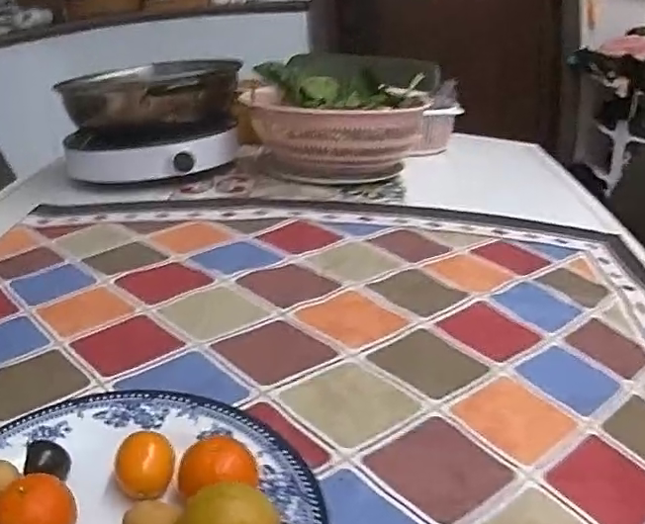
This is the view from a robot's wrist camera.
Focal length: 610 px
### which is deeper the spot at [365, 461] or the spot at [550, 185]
the spot at [550, 185]

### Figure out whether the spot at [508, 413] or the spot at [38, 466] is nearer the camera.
the spot at [38, 466]

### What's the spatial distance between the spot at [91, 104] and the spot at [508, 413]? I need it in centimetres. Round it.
approx. 64 centimetres

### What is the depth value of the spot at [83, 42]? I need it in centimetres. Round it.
approx. 183 centimetres

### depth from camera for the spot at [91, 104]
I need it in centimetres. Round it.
approx. 76 centimetres

